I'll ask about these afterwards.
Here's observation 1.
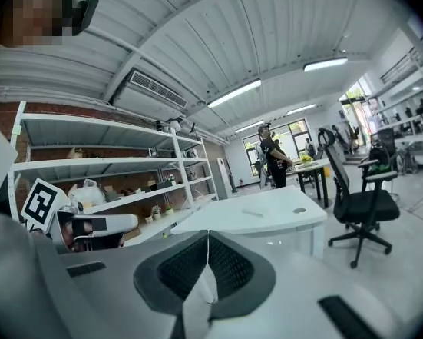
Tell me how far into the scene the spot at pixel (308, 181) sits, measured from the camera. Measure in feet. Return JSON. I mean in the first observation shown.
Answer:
{"answer_ft": 9.1}
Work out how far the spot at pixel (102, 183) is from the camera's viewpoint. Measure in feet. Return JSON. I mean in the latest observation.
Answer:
{"answer_ft": 4.1}
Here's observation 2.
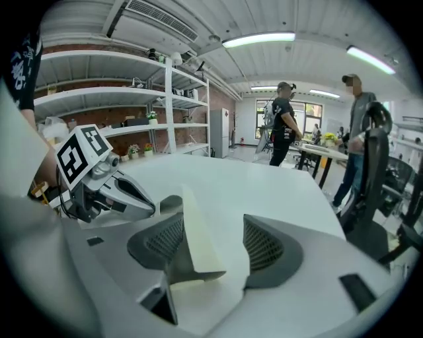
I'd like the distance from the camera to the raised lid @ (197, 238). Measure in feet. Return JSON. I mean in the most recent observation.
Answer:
{"answer_ft": 0.5}
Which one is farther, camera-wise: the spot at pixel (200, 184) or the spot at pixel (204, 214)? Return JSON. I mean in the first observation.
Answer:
{"answer": "spot at pixel (200, 184)"}
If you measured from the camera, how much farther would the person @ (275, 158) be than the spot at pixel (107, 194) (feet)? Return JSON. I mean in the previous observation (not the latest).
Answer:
{"answer_ft": 3.3}
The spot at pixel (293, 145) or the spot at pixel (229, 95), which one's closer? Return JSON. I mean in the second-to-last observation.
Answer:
{"answer": "spot at pixel (229, 95)"}
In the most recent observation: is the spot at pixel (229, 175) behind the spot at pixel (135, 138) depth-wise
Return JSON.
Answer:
{"answer": false}
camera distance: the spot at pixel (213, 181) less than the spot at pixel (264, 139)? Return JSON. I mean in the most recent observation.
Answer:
{"answer": true}
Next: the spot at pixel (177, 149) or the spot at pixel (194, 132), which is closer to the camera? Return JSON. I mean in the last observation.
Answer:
{"answer": "spot at pixel (177, 149)"}
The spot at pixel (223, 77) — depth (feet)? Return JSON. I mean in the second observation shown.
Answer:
{"answer_ft": 9.7}
